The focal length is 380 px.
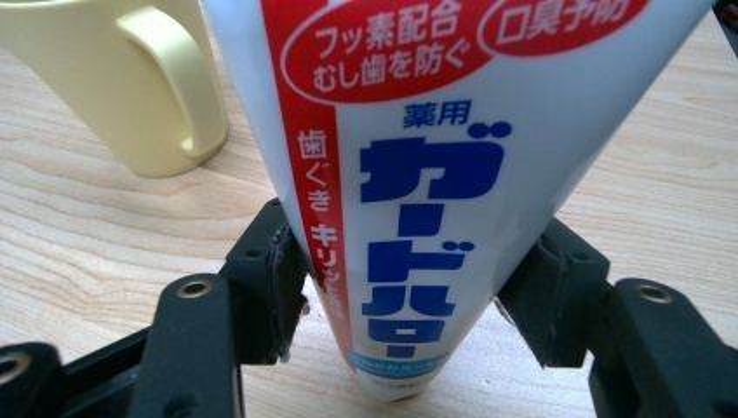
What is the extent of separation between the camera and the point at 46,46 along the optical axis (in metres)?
0.145

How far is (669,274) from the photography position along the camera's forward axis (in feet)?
0.580

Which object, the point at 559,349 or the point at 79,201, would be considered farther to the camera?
the point at 79,201

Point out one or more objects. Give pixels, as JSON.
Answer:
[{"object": "toothpaste tube", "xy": [418, 175]}]

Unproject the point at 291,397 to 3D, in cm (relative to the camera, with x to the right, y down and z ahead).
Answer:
(-3.0, 7.4, 14.8)

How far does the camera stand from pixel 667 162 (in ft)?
0.715

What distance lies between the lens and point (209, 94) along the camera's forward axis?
0.525 ft

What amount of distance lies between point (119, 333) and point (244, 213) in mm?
78

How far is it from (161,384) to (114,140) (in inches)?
7.27

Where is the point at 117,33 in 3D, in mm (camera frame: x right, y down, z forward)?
(-98, -68, 147)

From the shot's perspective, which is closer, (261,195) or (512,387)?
(512,387)

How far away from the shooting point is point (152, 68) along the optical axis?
6.41 inches

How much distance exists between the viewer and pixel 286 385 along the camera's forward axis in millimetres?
151

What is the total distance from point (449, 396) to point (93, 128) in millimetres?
208

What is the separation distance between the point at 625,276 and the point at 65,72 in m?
0.262

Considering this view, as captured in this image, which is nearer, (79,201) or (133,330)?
(133,330)

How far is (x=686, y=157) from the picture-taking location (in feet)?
0.722

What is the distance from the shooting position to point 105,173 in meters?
0.222
